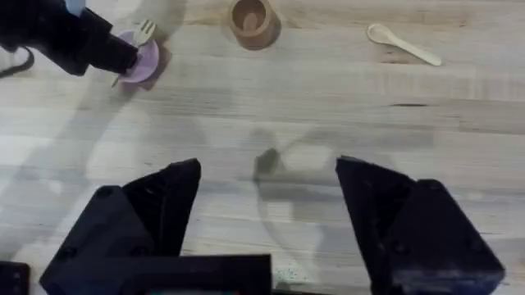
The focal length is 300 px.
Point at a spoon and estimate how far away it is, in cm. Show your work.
Pixel: (404, 44)
Endpoints: (367, 28), (440, 64)
Size in the image = √((440 - 367)² + (64 - 28)²) = 81 px
Real size ≈ 11.3 cm
Distance = focal length × real size / size in the image = 300 × 11.3 / 81 = 41.9 cm
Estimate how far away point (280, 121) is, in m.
0.436
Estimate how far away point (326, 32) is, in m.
0.432
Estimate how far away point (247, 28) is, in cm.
41.5
